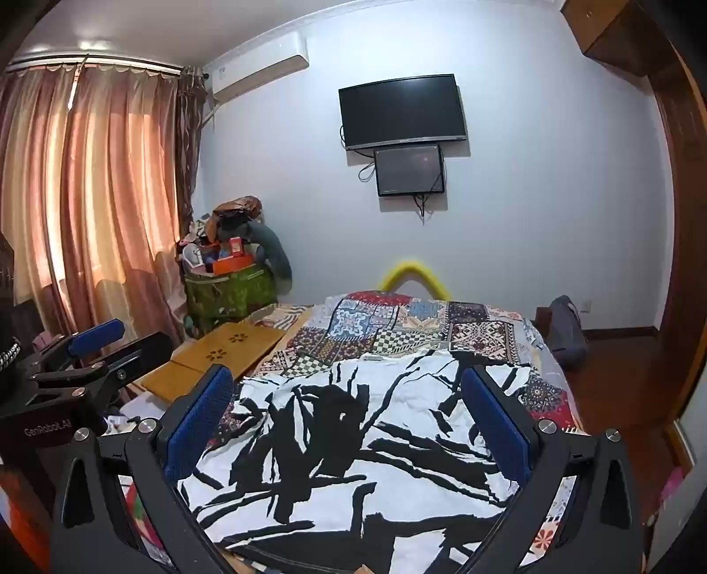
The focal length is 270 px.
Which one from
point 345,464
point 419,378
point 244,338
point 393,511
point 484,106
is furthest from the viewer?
point 484,106

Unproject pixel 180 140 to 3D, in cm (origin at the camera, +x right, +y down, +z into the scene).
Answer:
(-133.1, -124.7, 165.2)

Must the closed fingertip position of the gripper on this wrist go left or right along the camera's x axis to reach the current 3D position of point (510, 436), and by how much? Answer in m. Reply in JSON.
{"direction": "right", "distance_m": 0.057}

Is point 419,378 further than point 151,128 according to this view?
No

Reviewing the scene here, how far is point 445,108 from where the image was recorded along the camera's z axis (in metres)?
1.23

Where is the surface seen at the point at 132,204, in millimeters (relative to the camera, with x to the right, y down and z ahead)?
(-1434, -604, 1352)

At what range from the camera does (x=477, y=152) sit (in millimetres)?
1317

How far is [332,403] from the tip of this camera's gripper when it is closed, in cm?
41.5

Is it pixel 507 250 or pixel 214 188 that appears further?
pixel 214 188

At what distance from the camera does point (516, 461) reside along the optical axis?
0.07 m

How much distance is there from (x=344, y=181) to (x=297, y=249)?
1.956ft

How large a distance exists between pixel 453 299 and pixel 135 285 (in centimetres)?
207.7

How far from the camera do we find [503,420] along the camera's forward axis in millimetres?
81

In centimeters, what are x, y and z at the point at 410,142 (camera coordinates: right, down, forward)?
(38.1, -88.7, 139.3)

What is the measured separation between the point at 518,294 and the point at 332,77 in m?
1.91

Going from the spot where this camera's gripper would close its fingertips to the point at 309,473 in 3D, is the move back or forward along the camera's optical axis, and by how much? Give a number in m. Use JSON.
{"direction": "forward", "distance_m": 0.170}

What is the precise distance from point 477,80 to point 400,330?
5.200ft

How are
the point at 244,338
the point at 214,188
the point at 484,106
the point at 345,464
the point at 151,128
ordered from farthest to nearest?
the point at 214,188, the point at 151,128, the point at 484,106, the point at 244,338, the point at 345,464

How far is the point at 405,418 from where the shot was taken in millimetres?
431

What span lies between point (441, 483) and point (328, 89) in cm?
203.2

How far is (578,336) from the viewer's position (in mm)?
1123

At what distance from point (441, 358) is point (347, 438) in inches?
11.22

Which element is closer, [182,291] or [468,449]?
[468,449]

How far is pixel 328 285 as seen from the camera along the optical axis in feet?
6.33

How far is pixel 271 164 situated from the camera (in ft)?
5.84

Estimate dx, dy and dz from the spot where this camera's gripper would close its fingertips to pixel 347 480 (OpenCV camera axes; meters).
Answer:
(0.002, 0.196, 0.154)

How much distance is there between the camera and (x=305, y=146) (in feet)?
5.44
